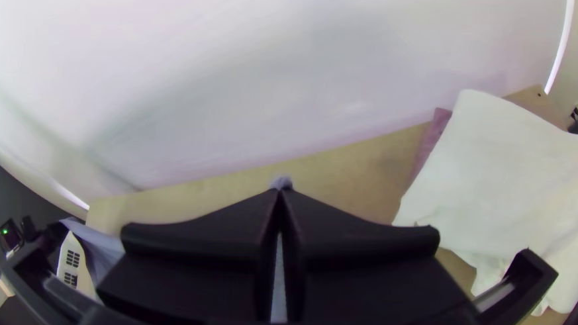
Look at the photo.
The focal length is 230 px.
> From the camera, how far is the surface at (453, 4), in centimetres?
18.3cm.
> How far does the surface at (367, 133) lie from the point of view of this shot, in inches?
15.8in.
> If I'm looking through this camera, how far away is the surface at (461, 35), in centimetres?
22.1cm.
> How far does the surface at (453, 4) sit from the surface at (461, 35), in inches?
2.3in.
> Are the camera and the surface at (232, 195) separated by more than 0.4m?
No.
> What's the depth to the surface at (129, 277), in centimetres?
3.2cm.
